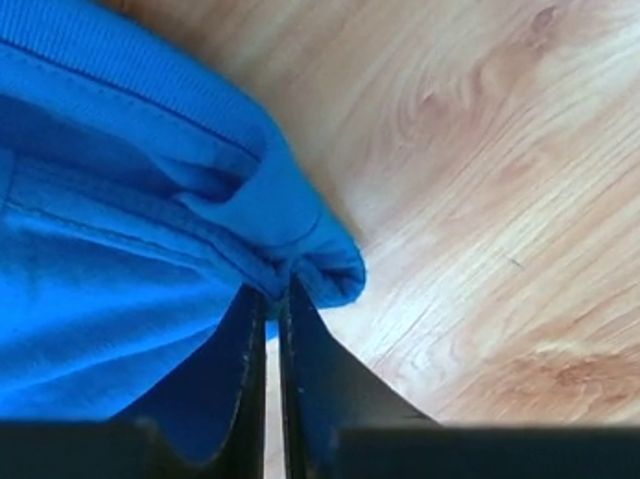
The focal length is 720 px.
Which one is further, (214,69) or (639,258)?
(639,258)

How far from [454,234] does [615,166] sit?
33mm

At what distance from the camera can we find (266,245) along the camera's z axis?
0.460ft

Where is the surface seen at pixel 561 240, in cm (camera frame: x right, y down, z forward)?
(5.0, 0.0, 15.0)

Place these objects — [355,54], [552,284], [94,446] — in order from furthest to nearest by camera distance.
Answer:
[552,284], [355,54], [94,446]

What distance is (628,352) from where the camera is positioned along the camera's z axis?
0.592 feet

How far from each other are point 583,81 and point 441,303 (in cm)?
6.0

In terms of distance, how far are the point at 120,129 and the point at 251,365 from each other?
0.162 feet

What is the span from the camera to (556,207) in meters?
0.14

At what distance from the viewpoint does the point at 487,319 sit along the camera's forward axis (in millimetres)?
168

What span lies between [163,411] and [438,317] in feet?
0.31

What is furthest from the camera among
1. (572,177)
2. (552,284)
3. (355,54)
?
(552,284)

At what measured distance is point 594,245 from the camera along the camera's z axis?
152 mm

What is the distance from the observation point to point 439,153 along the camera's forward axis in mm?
132

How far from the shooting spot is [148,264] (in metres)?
0.14

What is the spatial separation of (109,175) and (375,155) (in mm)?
50

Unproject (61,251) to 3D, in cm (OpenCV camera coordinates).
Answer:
(-5.2, 0.2, 14.0)

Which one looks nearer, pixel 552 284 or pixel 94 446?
pixel 94 446

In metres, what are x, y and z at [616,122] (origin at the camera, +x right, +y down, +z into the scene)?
(0.053, -0.021, 0.129)

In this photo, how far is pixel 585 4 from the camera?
0.11 metres

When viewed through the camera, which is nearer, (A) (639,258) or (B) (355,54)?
(B) (355,54)

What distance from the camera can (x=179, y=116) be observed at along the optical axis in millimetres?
120

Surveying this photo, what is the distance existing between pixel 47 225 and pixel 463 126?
8.1cm
